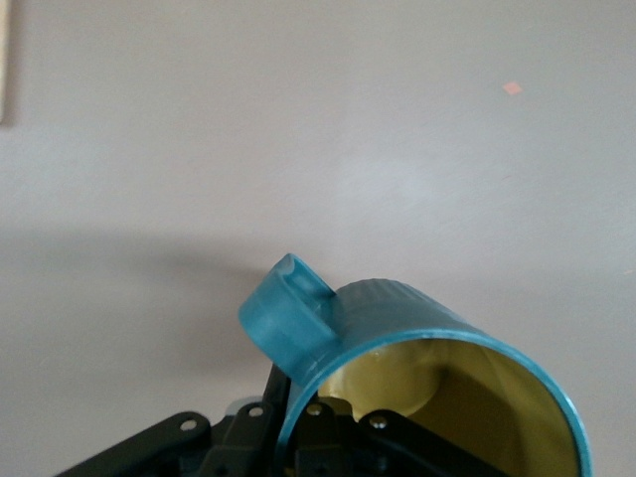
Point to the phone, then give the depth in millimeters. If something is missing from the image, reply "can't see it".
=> can't see it
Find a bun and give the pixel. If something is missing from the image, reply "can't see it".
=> can't see it
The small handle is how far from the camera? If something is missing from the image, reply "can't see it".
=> Its depth is about 114 millimeters.
